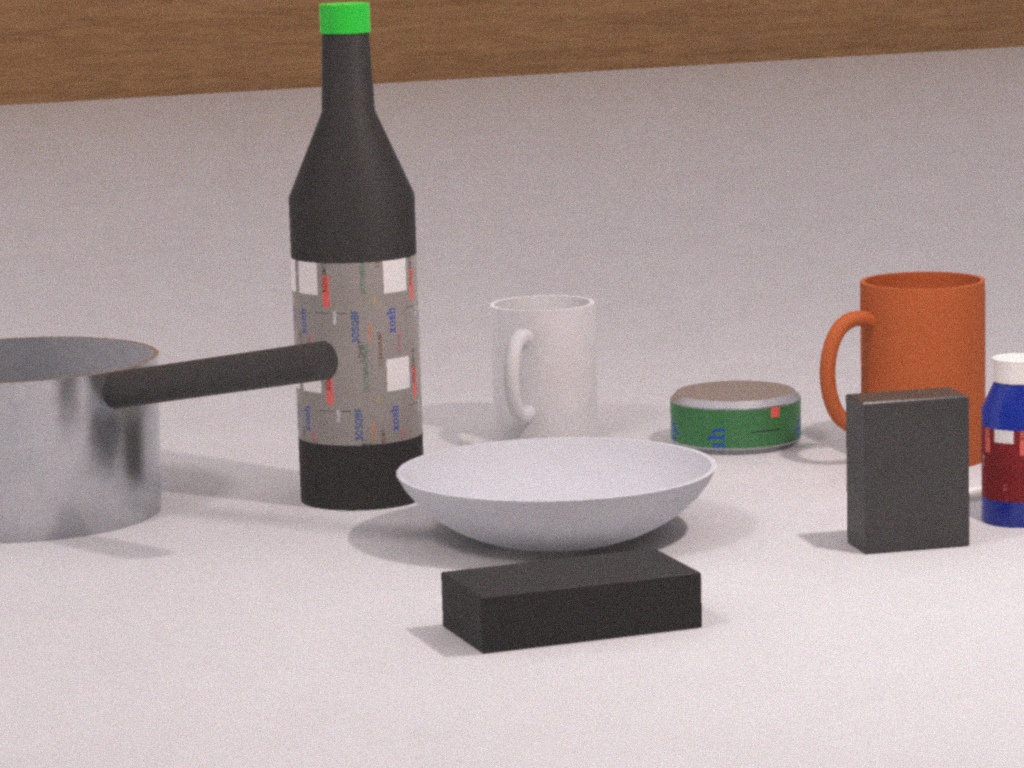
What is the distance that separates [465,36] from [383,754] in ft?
12.289

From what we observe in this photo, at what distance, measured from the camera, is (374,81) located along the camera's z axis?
5.077m

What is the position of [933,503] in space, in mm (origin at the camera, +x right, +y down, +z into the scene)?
(234, 66, 1799)

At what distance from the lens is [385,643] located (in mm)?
1633

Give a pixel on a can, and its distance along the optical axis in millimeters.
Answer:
[736, 417], 2075 millimeters

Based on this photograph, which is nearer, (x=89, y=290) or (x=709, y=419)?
(x=709, y=419)

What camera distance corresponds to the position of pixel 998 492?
185.2 cm

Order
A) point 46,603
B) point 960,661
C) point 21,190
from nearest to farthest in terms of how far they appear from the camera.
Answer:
point 960,661
point 46,603
point 21,190

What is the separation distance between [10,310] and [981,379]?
1063mm

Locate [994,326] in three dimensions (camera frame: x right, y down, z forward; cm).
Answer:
(38.1, -4.5, 256.2)

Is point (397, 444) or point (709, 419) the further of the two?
point (709, 419)

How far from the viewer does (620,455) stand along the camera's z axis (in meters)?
1.934

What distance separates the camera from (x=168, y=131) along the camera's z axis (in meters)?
4.390

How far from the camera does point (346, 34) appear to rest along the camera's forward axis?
1.923 meters

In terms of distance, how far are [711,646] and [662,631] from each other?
3.7cm

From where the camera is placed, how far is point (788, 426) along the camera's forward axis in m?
2.091

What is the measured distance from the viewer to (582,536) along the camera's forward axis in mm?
1795

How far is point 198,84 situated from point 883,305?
3082mm
